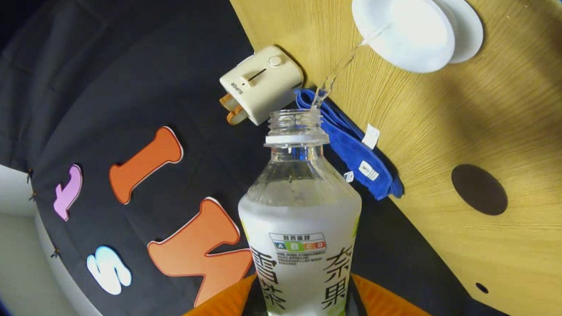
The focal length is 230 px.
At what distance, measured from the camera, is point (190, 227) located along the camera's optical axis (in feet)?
1.933

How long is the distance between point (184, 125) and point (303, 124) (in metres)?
0.613

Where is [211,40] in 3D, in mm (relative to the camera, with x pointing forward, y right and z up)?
(616, -224, 427)

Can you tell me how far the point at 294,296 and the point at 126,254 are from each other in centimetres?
79.3

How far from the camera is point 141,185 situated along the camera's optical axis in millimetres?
623

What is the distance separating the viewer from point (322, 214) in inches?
3.23

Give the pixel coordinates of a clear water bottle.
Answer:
[301,235]

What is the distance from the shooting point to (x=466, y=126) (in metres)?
0.218

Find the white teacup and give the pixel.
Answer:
(406, 27)

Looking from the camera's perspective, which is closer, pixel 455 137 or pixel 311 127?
pixel 311 127

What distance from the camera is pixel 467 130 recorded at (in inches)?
8.64

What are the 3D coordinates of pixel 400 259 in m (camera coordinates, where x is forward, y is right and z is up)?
(0.518, 0.332, -0.315)

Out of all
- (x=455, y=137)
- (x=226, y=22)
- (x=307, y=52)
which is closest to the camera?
(x=455, y=137)

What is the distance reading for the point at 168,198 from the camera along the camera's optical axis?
0.625 m

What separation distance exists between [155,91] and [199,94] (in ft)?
0.492

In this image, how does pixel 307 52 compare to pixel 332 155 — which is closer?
pixel 307 52

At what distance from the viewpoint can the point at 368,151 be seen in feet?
1.538

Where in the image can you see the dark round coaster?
(479, 189)

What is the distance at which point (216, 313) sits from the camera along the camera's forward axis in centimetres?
8.3
